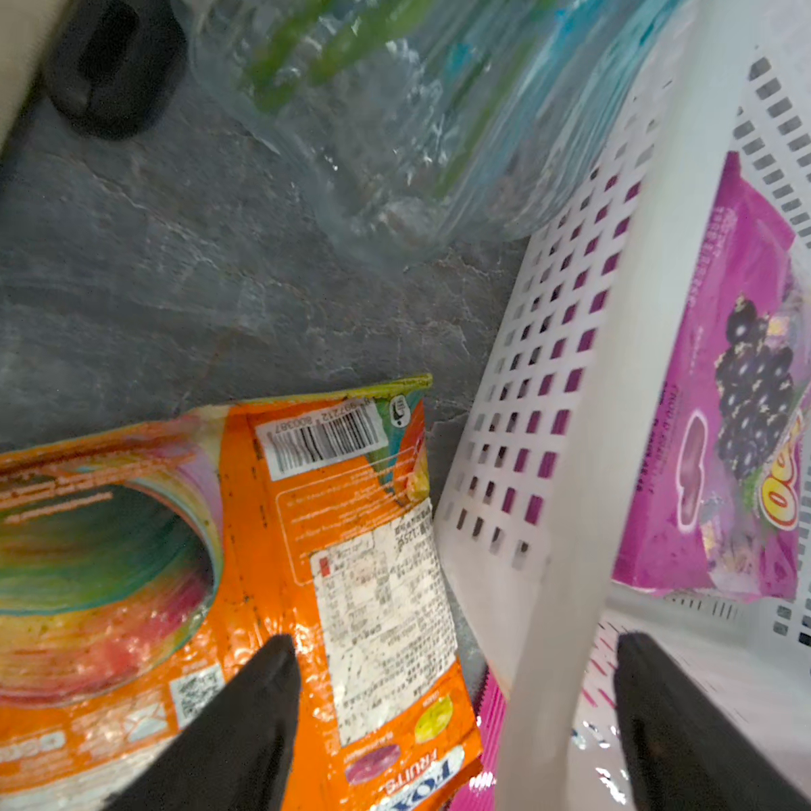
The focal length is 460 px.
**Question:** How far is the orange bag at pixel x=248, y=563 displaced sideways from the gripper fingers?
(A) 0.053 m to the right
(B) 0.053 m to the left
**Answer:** B

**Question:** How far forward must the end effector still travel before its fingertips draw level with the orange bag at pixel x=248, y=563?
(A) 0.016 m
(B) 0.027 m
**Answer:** B

